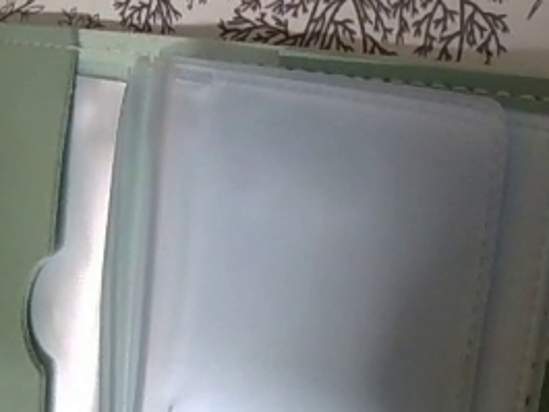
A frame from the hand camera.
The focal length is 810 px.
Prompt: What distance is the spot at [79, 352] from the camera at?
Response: Depth: 6.1 inches.

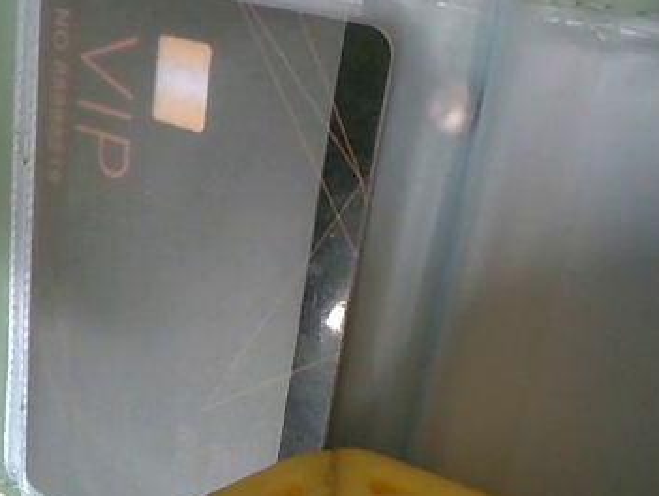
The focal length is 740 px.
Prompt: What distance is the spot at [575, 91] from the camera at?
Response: Depth: 2.9 inches.

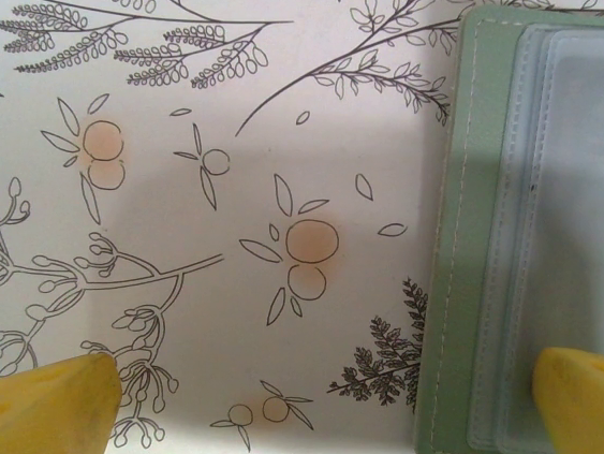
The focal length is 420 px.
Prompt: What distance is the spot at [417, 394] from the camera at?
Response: Depth: 3.9 inches.

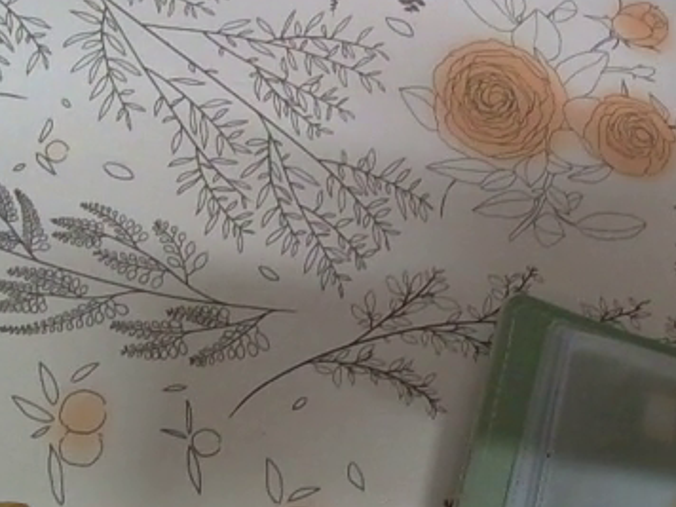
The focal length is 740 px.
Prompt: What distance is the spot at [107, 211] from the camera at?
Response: Depth: 7.6 inches.

